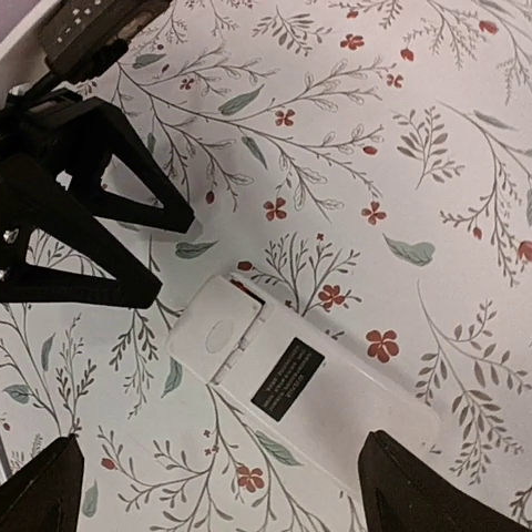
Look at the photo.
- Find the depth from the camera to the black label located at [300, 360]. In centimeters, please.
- 16.5 cm
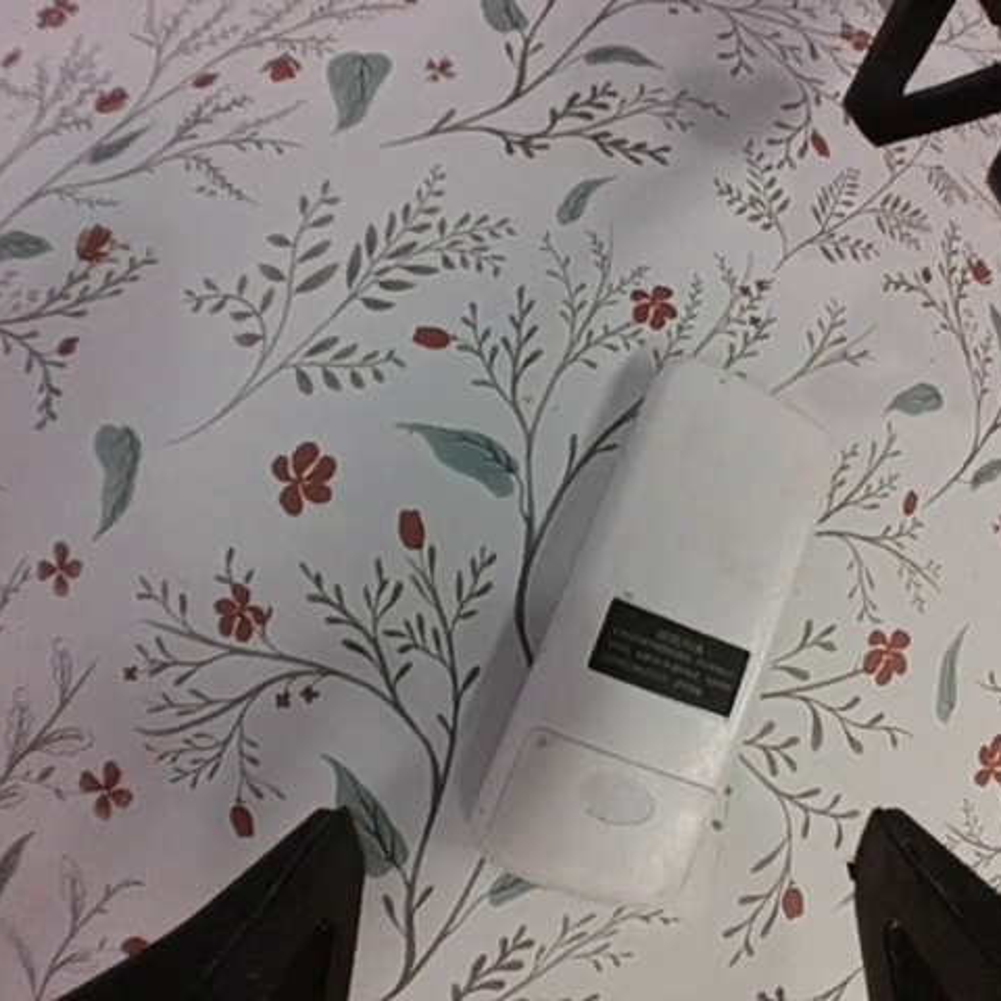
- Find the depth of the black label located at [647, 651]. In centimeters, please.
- 15.8 cm
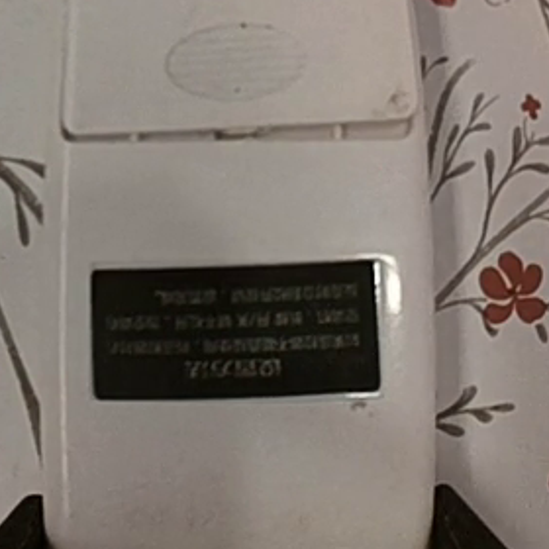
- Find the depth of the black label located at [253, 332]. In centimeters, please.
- 8.4 cm
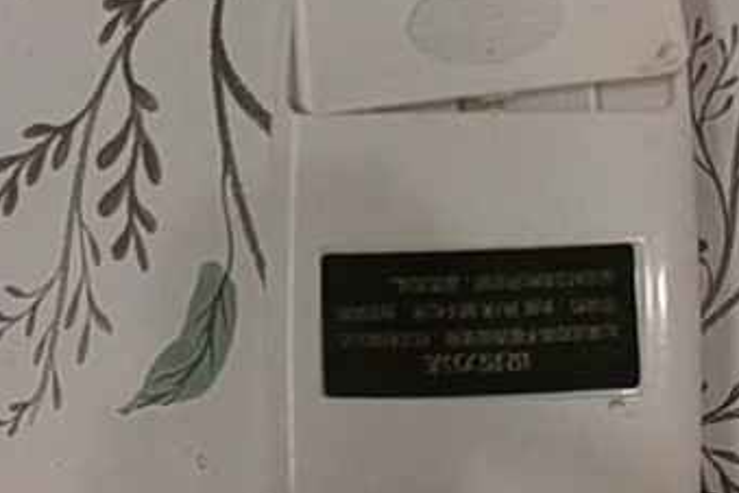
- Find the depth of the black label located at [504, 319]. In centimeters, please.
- 8.4 cm
